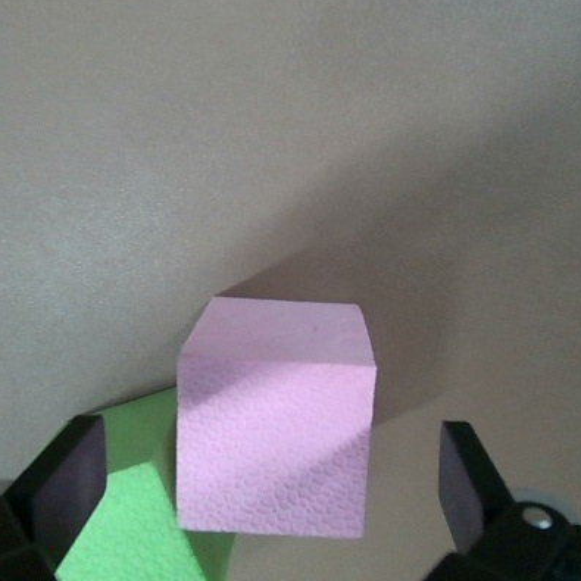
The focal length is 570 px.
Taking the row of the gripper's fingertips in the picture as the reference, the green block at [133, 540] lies below it.
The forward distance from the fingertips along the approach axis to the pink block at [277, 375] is 9 millimetres.
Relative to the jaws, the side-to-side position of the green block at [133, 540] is 48 millimetres left.
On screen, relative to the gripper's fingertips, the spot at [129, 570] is lower.
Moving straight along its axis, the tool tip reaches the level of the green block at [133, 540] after 21 millimetres.
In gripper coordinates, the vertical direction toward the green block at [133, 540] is down.
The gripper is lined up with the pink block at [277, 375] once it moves 1 millimetre right and 19 millimetres up.
